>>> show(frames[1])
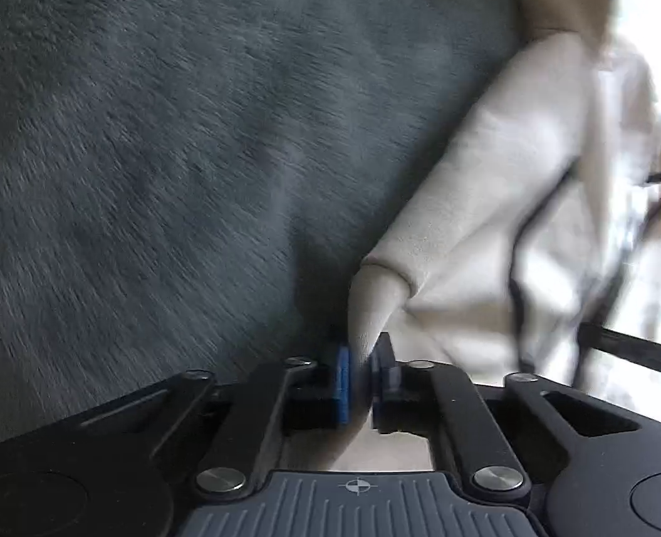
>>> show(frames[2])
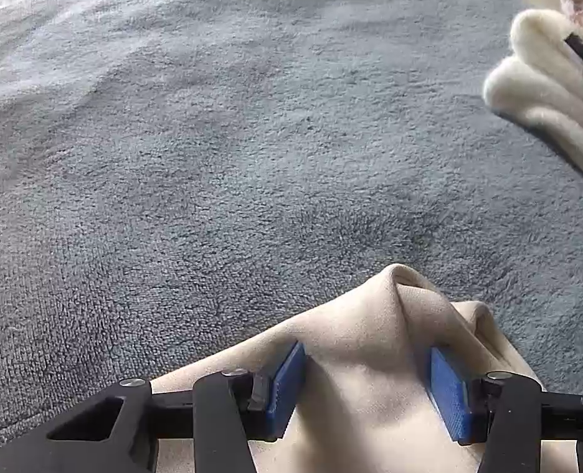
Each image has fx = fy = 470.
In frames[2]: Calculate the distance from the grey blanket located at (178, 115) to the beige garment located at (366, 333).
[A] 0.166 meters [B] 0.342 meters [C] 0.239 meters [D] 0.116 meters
[A]
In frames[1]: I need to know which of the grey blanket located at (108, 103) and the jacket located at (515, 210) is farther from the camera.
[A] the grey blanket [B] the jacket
[B]
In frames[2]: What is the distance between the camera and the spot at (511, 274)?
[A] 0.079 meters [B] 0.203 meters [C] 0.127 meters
[B]
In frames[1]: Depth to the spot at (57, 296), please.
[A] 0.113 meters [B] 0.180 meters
[A]
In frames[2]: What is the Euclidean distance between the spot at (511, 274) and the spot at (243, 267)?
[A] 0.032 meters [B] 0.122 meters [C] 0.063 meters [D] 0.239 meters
[B]
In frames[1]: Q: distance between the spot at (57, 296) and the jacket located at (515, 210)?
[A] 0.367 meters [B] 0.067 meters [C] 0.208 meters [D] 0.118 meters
[C]
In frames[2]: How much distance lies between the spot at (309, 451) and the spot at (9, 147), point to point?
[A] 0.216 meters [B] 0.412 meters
[A]
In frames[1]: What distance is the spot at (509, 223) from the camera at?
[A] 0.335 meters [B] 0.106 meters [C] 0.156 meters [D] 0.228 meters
[D]
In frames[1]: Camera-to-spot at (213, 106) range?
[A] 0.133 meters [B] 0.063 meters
[A]
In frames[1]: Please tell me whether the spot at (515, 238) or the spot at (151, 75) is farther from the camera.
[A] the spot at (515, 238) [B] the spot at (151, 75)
[A]
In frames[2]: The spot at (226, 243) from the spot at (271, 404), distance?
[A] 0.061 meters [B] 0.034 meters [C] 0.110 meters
[C]
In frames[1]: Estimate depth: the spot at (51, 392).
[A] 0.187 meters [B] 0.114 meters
[B]
